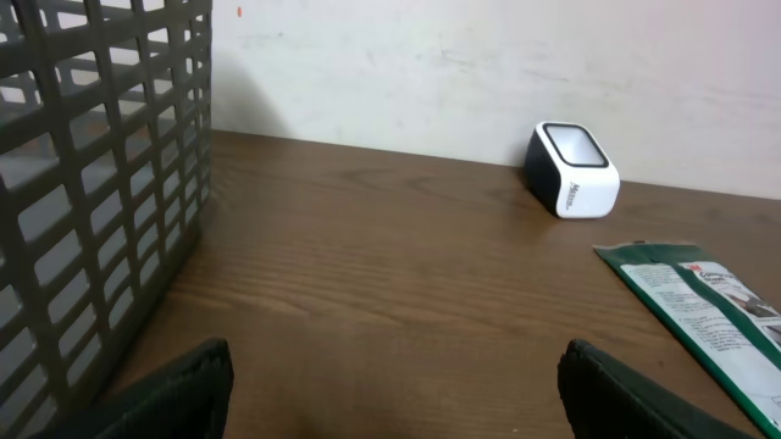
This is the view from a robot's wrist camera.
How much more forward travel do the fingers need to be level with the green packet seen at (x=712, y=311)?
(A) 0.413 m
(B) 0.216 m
(B)
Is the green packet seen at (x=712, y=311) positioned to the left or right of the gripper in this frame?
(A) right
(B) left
(A)
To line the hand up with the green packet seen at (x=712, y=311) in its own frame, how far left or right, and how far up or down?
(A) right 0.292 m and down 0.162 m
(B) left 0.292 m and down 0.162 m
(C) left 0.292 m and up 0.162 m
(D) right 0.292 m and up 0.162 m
(A)
